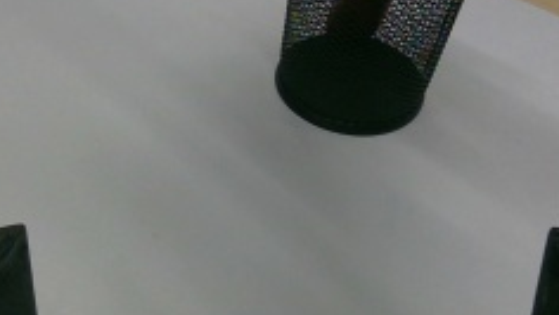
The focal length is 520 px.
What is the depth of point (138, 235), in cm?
22.1
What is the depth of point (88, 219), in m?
0.23
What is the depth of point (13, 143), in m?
0.25
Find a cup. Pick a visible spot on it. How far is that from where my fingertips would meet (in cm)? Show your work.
Where the fingertips would meet: at (276, 249), depth ~ 11.2 cm
Cup: at (370, 34), depth ~ 22.6 cm
Forward = object depth - fingertip depth = 22.6 - 11.2 = 11.4 cm
Right of the fingertips ~ 5.1 cm
Down from the fingertips ~ -8.7 cm
Total distance = sqrt(forward**2 + right**2 + down**2) = sqrt(11.4**2 + 5.1**2 + (-8.7)**2) = 15.2 cm
